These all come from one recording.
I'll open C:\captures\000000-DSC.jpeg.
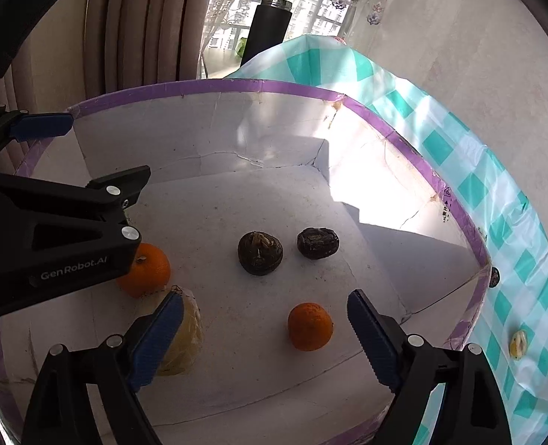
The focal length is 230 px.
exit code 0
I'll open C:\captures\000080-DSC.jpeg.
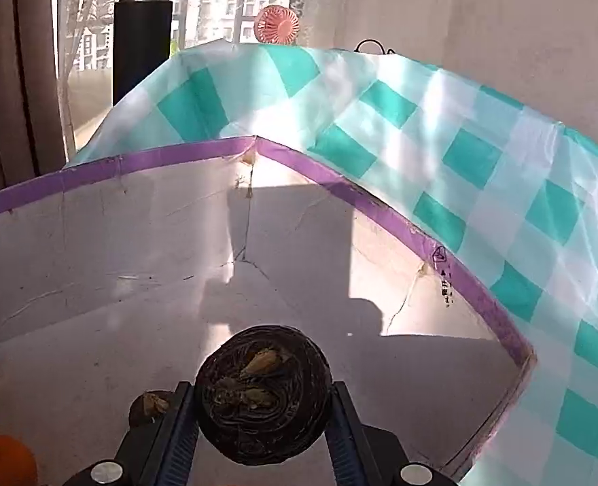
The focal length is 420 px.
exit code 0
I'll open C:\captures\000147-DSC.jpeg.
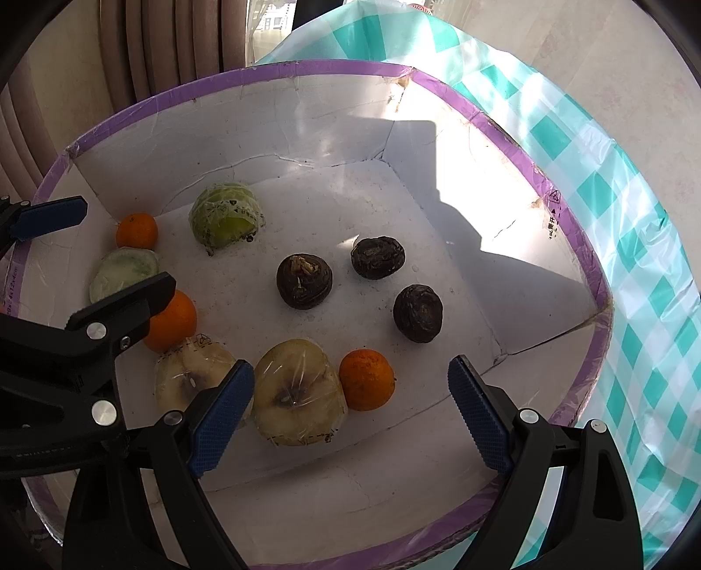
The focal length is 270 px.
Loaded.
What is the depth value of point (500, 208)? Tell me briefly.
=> About 175 mm.
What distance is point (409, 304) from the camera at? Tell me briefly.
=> About 178 mm from the camera.
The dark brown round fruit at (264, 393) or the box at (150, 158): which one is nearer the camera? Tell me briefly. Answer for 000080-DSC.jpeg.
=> the dark brown round fruit
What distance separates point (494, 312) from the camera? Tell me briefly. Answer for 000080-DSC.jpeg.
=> Estimated at 188 mm.
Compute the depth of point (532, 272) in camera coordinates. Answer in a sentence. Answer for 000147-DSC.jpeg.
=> I'd estimate 162 mm.
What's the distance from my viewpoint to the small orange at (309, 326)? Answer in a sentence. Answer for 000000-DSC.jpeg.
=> The camera is 149 mm from the small orange at (309, 326).
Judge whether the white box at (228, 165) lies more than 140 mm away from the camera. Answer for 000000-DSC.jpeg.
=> yes
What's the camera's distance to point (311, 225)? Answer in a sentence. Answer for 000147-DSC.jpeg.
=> The camera is 224 mm from point (311, 225).
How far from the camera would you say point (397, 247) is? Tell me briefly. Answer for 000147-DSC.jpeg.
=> 196 mm, roughly.
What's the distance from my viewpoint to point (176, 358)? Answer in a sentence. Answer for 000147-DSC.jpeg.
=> Point (176, 358) sits about 135 mm away.
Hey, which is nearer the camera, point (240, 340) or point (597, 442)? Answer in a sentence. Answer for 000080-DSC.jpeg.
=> Point (240, 340) is closer to the camera.
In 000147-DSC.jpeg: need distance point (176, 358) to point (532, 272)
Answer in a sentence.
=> The distance is about 242 mm.
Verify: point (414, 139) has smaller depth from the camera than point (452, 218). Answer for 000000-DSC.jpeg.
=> no
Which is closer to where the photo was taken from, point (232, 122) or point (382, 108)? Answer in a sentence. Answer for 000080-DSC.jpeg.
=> That would be point (232, 122).
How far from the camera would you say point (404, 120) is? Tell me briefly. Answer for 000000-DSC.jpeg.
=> Roughly 357 mm from the viewpoint.
